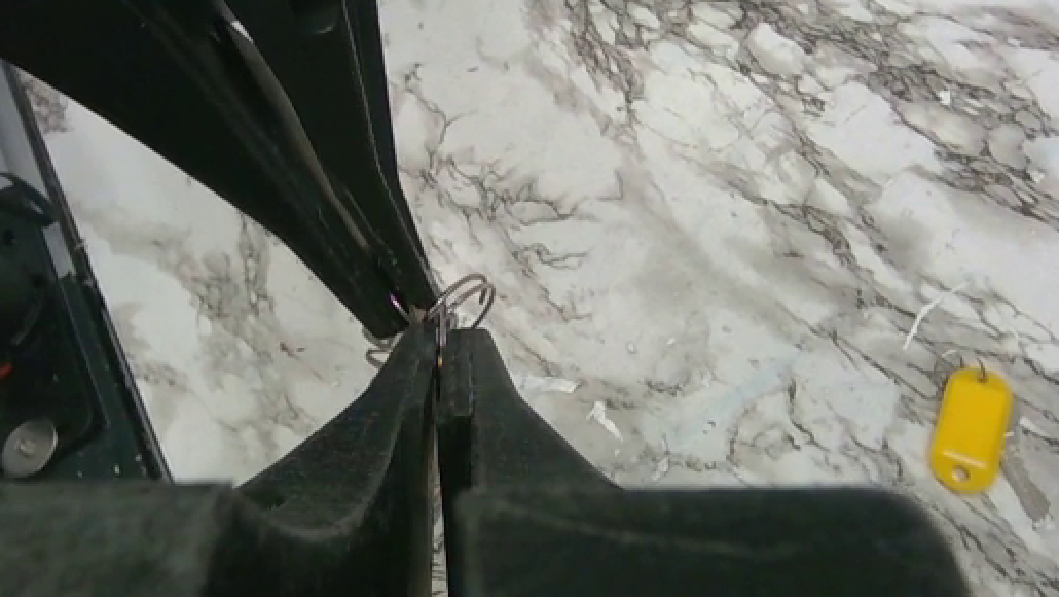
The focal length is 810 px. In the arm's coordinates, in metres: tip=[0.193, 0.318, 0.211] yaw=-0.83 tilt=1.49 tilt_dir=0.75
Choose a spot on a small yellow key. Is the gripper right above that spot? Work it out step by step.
Small yellow key: pixel (979, 398)
Spot straight below the gripper: (582, 579)
Gap right in the picture ≈ 0.156 m
Gap up in the picture ≈ 0.051 m
Picture right, in the arm's axes = (cos(yaw), sin(yaw)) = (cos(-0.83), sin(-0.83)) = (0.675, -0.738)
Picture up, in the arm's axes = (-sin(yaw), cos(yaw)) = (0.738, 0.675)
Move = gap right · picture right + gap up · picture up = 0.156 · (0.675, -0.738) + 0.051 · (0.738, 0.675) = (0.143, -0.081) m
Goal = tip + move = (0.193, 0.318) + (0.143, -0.081) = (0.336, 0.237) m
Length of the move = √(0.143² + (-0.081)²) = 0.164 m
Lined up (within 0.02 m)? 0.164 ≥ 0.02, so no
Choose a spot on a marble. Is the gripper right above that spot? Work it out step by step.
Marble: pixel (763, 68)
Spot straight below the gripper: (582, 579)
Gap right in the picture ≈ 0.117 m
Gap up in the picture ≈ 0.237 m
Picture right, in the arm's axes = (cos(yaw), sin(yaw)) = (cos(-0.83), sin(-0.83)) = (0.675, -0.738)
Picture up, in the arm's axes = (-sin(yaw), cos(yaw)) = (0.738, 0.675)
Move = gap right · picture right + gap up · picture up = 0.117 · (0.675, -0.738) + 0.237 · (0.738, 0.675) = (0.254, 0.074) m
Goal = tip + move = (0.193, 0.318) + (0.254, 0.074) = (0.447, 0.392) m
Length of the move = √(0.254² + 0.074²) = 0.265 m
Lined up (within 0.02 m)? 0.265 ≥ 0.02, so no
